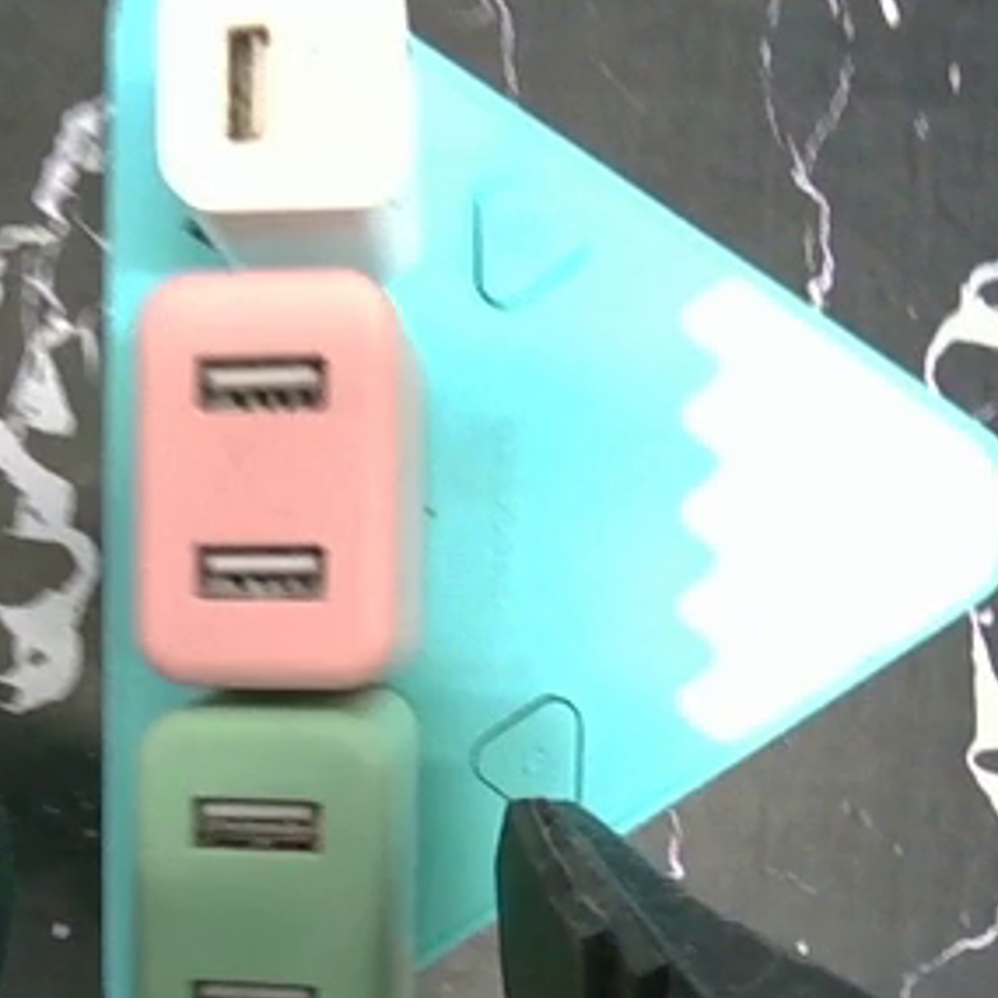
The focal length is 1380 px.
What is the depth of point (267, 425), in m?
0.143
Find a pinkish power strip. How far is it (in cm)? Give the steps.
Pixel: (274, 488)
Endpoints: (278, 271), (278, 688)
Span in the image = 688 - 271 = 417 px
Physical span ~ 4.4 cm
Distance from the camera = focal length * physical span / span in the image = 1380 * 4.4 / 417 = 14.6 cm
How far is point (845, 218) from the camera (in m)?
0.217
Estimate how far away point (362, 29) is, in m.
0.160
